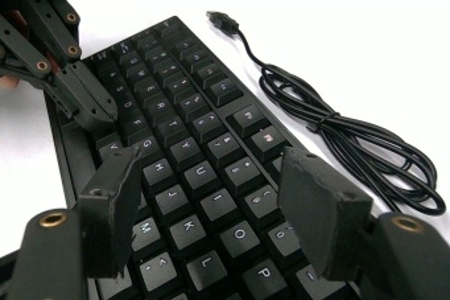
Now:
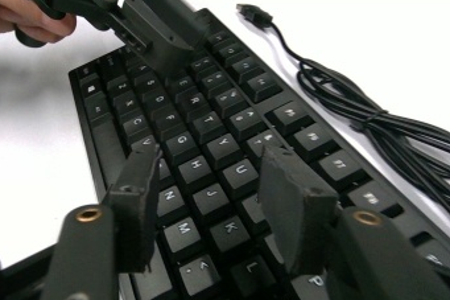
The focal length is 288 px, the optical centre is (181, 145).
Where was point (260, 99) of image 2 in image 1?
[222, 103]
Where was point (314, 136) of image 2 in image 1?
[269, 138]
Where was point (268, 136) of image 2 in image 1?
[227, 139]
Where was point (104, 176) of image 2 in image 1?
[73, 180]
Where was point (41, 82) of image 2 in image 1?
[15, 89]
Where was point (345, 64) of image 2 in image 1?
[304, 68]
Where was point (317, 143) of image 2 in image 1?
[271, 144]
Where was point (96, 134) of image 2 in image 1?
[66, 139]
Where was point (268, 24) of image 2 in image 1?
[234, 31]
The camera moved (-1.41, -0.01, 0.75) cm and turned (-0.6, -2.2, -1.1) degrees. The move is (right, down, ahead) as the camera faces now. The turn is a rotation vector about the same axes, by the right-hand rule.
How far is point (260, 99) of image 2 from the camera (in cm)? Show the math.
Same point in image 1: (222, 103)
Lens distortion: small
With the camera's turn undone = (222, 103) rotated by (0.6, 2.2, 1.1) degrees = (234, 101)
Parallax in x = 234 - 260 = -26 px
Pixels from centre = 234 - 181 = 53 px
Depth = (focal length * move right - pixels from centre * move ahead) / parallax = (288 * (-1.41) - 53 * 0.75) / (-26) = (-406.08 - 39.75) / (-26) = -445.83 / (-26) = 17.1 cm
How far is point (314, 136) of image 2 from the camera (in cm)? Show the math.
Same point in image 1: (269, 138)
Lens distortion: small
With the camera's turn undone = (269, 138) rotated by (0.6, 2.2, 1.1) degrees = (281, 137)
Parallax in x = 281 - 314 = -33 px
Pixels from centre = 281 - 181 = 100 px
Depth = (focal length * move right - pixels from centre * move ahead) / parallax = (288 * (-1.41) - 100 * 0.75) / (-33) = (-406.08 - 75) / (-33) = -481.08 / (-33) = 14.6 cm
